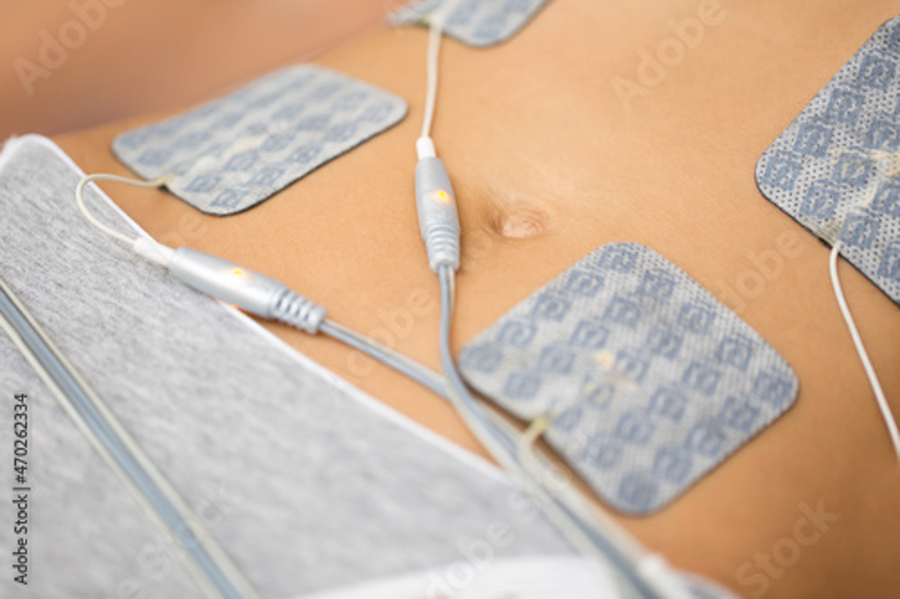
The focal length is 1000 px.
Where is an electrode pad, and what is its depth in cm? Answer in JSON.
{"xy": [632, 373], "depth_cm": 18.3}
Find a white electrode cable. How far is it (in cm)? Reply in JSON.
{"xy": [432, 72], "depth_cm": 25.0}
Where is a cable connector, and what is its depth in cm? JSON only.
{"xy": [245, 290], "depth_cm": 19.6}
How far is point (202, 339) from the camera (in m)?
0.195
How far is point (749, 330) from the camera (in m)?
0.192
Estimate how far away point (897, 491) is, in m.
0.186
